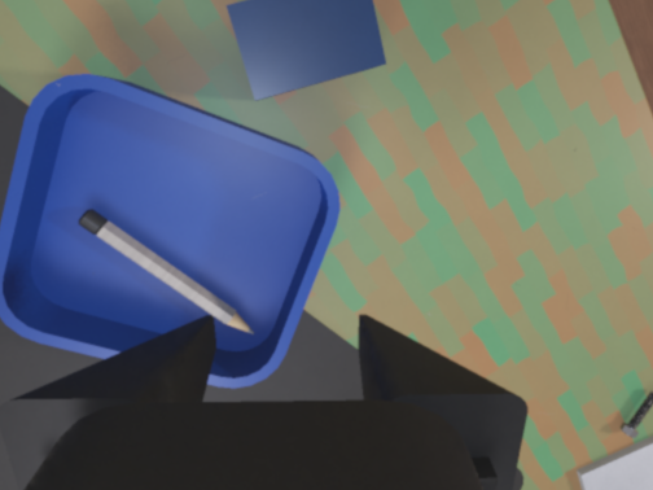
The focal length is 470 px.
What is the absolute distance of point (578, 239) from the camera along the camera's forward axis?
232mm

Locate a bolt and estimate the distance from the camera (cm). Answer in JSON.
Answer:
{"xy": [639, 415], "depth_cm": 26.5}

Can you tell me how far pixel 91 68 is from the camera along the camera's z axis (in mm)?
182

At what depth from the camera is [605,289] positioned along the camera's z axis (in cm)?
24.3

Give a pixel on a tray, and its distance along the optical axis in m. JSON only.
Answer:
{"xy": [169, 206], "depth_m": 0.197}

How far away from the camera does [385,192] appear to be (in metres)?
0.21

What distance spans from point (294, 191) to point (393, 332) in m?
0.10

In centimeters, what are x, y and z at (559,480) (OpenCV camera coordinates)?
(13.9, 14.0, 27.7)

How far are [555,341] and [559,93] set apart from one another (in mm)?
127

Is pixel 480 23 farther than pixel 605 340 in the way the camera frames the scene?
No

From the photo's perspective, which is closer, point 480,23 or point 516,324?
point 480,23

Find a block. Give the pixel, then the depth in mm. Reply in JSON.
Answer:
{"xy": [307, 34], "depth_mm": 165}

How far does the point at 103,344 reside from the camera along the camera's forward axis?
190mm

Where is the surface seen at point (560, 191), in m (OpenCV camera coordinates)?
(0.113, -0.026, 0.223)

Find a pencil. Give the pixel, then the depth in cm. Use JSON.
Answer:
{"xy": [161, 268], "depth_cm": 19.7}

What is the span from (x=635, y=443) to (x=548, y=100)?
0.21m

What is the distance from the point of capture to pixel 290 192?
202 millimetres

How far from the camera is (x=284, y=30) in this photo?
6.44 inches

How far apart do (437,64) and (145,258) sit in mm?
148

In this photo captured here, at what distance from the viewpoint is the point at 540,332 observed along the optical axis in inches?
9.65
